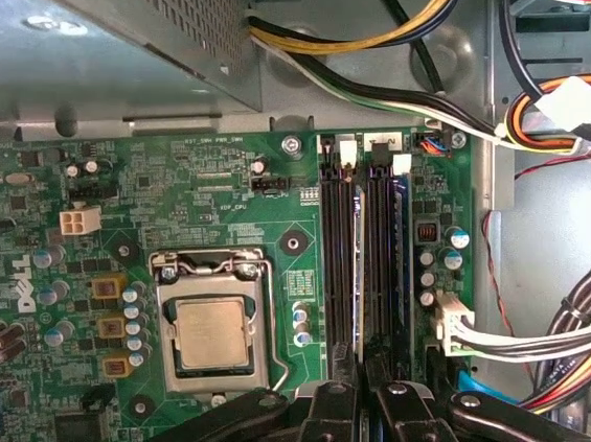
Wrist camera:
The span of the processor socket at (211, 330) from edge to edge is 3.1 cm.
